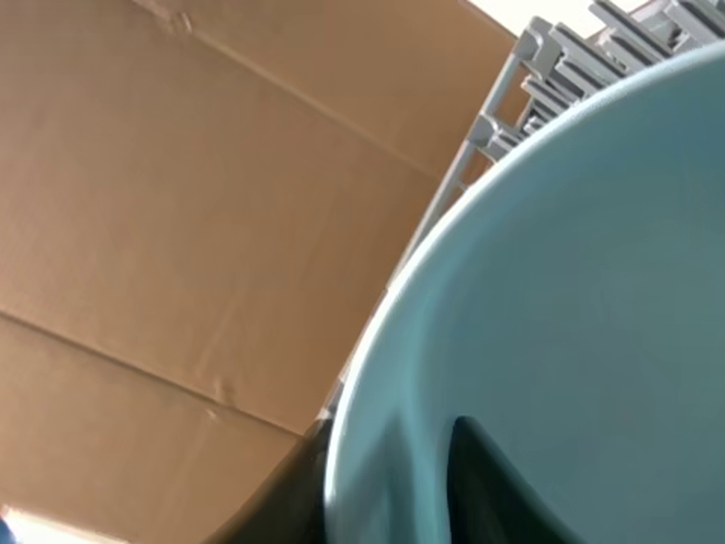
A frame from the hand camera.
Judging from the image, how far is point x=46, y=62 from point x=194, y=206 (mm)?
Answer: 211 mm
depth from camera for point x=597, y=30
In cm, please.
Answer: 55.7 cm
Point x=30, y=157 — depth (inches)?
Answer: 21.6 in
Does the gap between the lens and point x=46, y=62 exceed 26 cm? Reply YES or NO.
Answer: YES
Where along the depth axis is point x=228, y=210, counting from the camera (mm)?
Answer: 591 mm
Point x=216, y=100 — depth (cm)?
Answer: 57.8 cm
